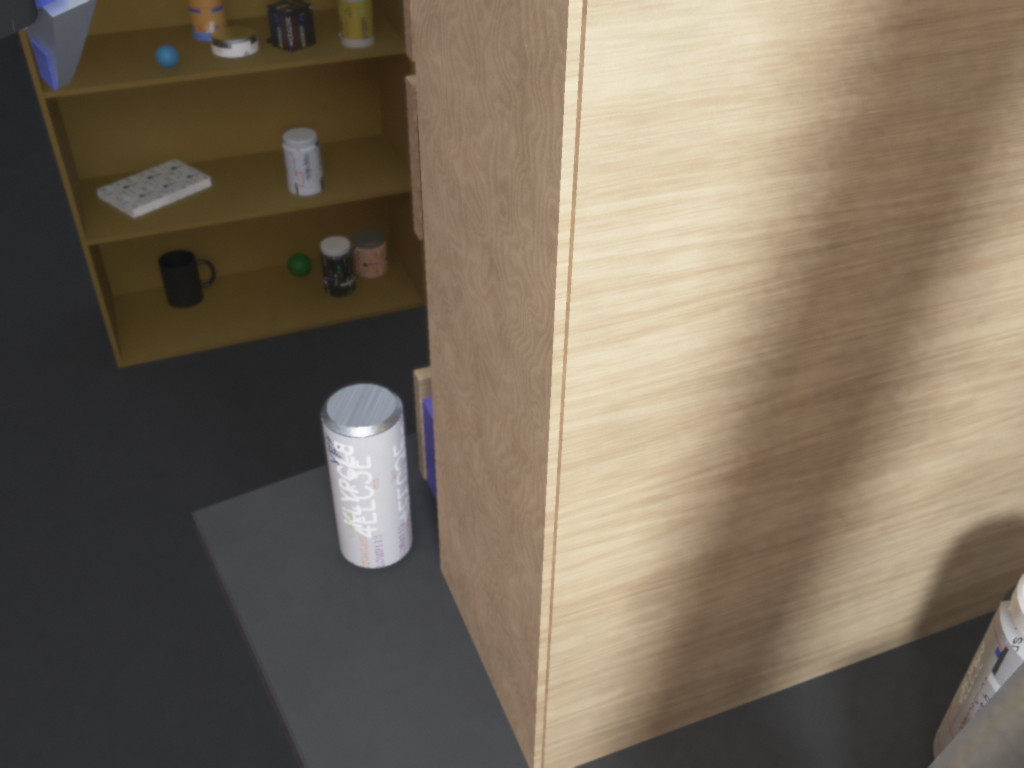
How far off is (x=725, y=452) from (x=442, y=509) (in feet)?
0.814

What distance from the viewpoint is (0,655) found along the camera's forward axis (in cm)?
151.8

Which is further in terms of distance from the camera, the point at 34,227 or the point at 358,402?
the point at 34,227

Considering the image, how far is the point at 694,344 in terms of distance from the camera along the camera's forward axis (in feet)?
1.370

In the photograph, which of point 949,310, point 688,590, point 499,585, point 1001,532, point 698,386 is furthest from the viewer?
point 1001,532

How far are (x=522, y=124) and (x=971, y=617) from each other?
512mm

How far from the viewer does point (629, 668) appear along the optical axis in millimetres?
552

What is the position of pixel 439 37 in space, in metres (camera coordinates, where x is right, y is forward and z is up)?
(-0.032, 0.439, 0.153)

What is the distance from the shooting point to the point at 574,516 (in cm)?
45.5

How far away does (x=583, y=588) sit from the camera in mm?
491

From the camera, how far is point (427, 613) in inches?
26.93

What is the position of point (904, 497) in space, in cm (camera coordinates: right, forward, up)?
(22.0, 55.6, -6.4)

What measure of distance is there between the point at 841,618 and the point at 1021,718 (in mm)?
413

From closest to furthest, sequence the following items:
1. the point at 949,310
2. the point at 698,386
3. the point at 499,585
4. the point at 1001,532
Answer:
the point at 698,386, the point at 949,310, the point at 499,585, the point at 1001,532

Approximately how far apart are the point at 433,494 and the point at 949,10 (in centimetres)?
50.5

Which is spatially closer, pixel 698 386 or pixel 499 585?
pixel 698 386

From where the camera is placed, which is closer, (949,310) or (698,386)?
(698,386)

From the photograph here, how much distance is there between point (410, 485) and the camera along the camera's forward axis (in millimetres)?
782

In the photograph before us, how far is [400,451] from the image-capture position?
0.661 m

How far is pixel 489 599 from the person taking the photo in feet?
1.947

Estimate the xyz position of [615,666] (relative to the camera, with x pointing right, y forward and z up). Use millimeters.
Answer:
(57, 546, -155)

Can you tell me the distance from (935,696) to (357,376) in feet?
5.129

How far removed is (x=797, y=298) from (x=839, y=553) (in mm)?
204
